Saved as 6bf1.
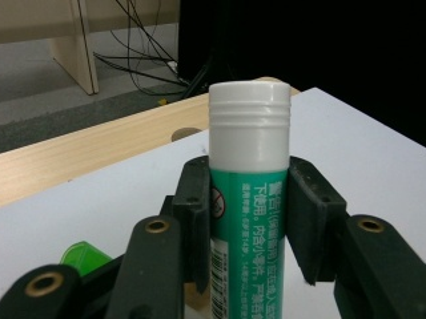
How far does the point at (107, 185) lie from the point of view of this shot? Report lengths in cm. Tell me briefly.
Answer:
Estimated at 27 centimeters.
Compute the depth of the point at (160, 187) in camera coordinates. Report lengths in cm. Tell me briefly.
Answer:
Somewhere near 28 centimeters.
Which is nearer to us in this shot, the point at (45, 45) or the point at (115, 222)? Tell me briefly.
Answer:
That's the point at (115, 222).
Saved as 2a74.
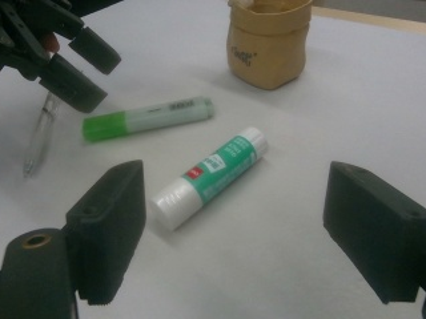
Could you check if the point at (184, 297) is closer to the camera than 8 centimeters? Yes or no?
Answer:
no
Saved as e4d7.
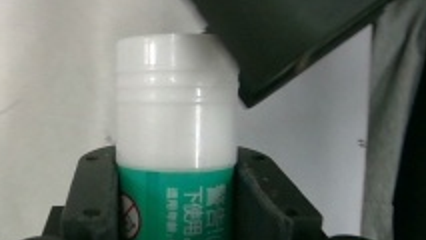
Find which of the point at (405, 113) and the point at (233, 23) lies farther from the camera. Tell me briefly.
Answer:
The point at (405, 113), I'd say.
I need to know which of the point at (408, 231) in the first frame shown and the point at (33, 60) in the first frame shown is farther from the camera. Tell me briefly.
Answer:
Looks like the point at (33, 60) in the first frame shown.
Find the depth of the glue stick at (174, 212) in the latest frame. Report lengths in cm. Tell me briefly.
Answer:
About 7 centimeters.
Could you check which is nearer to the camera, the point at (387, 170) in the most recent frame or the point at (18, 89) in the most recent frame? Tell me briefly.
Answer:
Closer: the point at (18, 89) in the most recent frame
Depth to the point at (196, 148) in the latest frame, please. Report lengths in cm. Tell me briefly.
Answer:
7 centimeters or so.
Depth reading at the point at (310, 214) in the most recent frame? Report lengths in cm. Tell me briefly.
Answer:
That's 7 centimeters.
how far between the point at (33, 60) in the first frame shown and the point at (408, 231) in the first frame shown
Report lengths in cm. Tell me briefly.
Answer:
It comes to 220 centimeters.
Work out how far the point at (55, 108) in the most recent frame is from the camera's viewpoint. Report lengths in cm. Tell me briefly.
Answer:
14 centimeters from the camera.
